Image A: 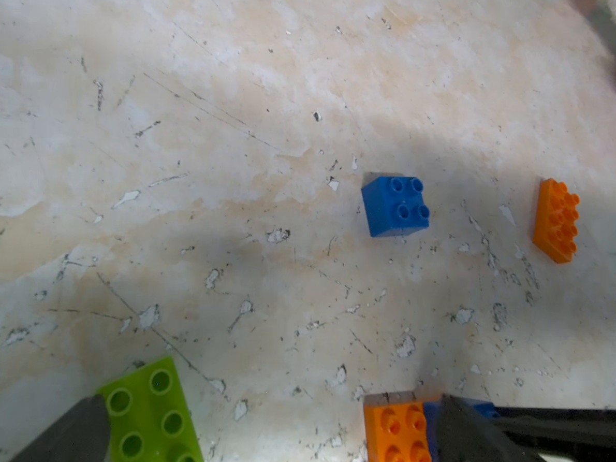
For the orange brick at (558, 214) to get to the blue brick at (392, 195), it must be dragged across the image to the left.
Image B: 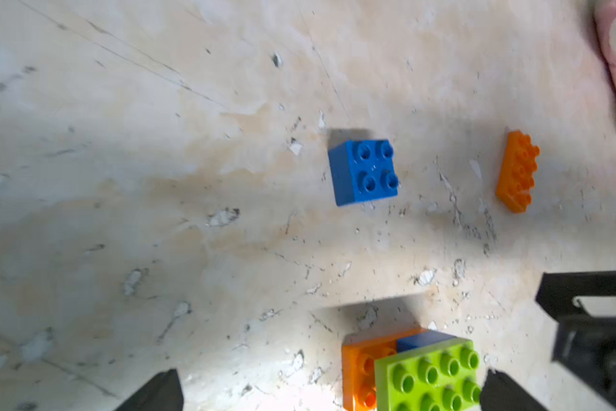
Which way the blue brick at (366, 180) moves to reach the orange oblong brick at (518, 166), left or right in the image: right.
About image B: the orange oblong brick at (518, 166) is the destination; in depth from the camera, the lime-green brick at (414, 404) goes farther
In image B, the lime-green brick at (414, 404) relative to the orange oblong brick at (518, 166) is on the left.
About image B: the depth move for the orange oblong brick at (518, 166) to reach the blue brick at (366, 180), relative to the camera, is closer
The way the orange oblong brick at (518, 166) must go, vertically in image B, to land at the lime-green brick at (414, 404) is down.
